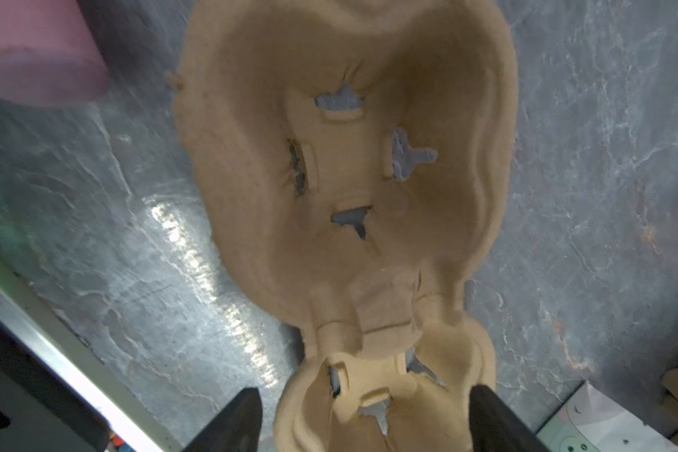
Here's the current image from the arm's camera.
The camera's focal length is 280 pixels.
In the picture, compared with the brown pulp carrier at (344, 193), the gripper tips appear lower.
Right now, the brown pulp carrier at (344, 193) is 8 cm from the gripper tips.
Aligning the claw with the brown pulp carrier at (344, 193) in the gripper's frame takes 1 cm left and 5 cm up.
